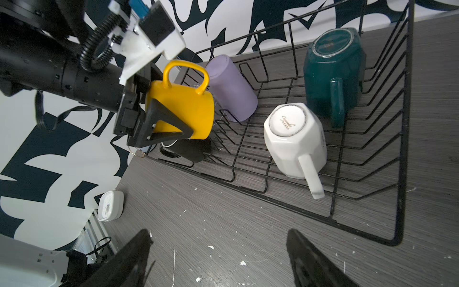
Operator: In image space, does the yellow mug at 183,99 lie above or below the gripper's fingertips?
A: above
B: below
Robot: A
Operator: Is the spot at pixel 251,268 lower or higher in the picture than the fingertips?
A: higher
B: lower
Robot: B
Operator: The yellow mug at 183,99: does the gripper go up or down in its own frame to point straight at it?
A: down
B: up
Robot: B
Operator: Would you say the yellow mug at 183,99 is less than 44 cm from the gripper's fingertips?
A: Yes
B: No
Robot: A
